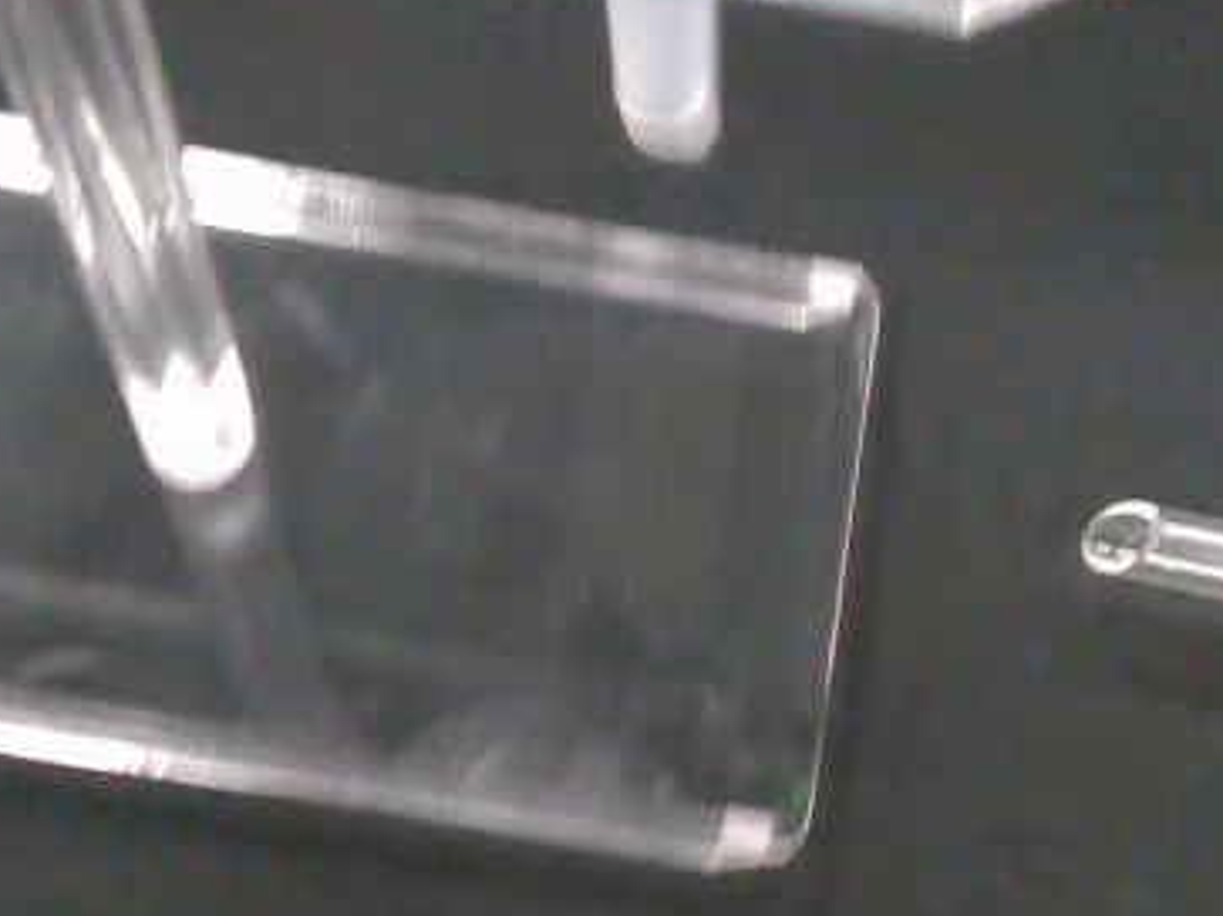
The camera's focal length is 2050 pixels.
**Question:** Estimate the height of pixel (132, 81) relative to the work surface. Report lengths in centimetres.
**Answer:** 9.5 cm

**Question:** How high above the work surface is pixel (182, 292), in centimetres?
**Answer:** 5.2 cm

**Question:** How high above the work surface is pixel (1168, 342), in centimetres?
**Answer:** 0.0 cm

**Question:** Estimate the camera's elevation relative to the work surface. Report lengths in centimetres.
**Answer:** 28.8 cm

